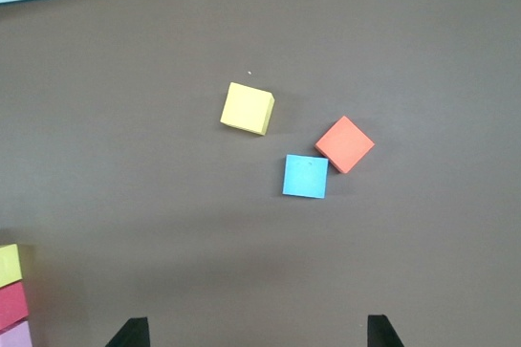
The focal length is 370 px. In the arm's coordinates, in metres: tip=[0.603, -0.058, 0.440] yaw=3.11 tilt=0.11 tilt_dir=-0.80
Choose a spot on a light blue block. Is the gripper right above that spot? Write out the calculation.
Light blue block: at (305, 171)
Where the gripper would land: (295, 213)
Gap right in the picture ≈ 0.018 m
Gap up in the picture ≈ 0.068 m
Picture right, in the arm's axes = (cos(yaw), sin(yaw)) = (cos(3.11), sin(3.11)) = (-1.000, 0.032)
Picture up, in the arm's axes = (-sin(yaw), cos(yaw)) = (-0.032, -1.000)
Move = gap right × picture right + gap up × picture up = 0.018 × (-1.000, 0.032) + 0.068 × (-0.032, -1.000) = (-0.020, -0.067) m
Goal = tip + move = (0.603, -0.058) + (-0.020, -0.067) = (0.583, -0.125) m
Length of the move = √((-0.020)² + (-0.067)²) = 0.070 m
Lined up (within 0.02 m)? 0.070 ≥ 0.02, so no
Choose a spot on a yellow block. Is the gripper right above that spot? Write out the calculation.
Yellow block: at (248, 109)
Where the gripper would land: (295, 213)
Gap right in the picture ≈ -0.065 m
Gap up in the picture ≈ 0.159 m
Picture right, in the arm's axes = (cos(yaw), sin(yaw)) = (cos(3.11), sin(3.11)) = (-1.000, 0.032)
Picture up, in the arm's axes = (-sin(yaw), cos(yaw)) = (-0.032, -1.000)
Move = gap right × picture right + gap up × picture up = -0.065 × (-1.000, 0.032) + 0.159 × (-0.032, -1.000) = (0.060, -0.161) m
Goal = tip + move = (0.603, -0.058) + (0.060, -0.161) = (0.663, -0.219) m
Length of the move = √(0.060² + (-0.161)²) = 0.172 m
Lined up (within 0.02 m)? 0.172 ≥ 0.02, so no
